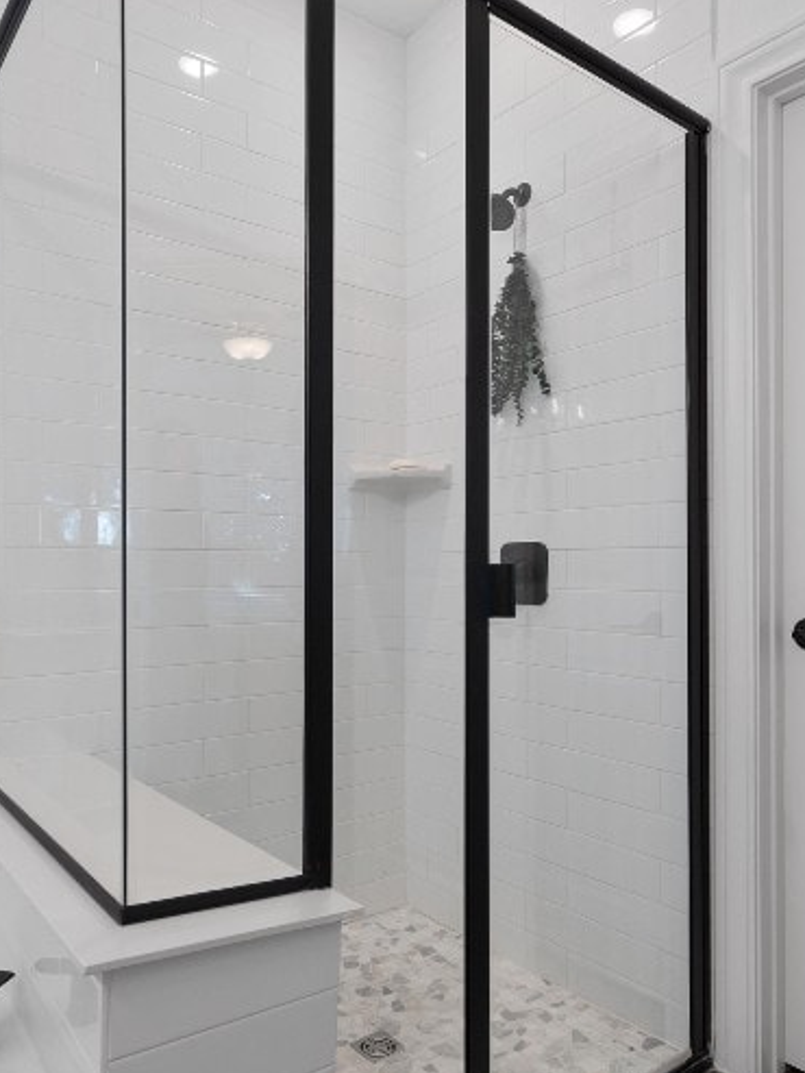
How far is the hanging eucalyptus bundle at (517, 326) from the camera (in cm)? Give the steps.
Endpoints: (519, 252), (519, 419)
Real span ≈ 31.5 cm
Apparent span = 419 − 252 = 167 px
Focal length ≈ 850 px
Distance = focal length × real span / apparent span = 850 × 31.5 / 167 = 160.3 cm
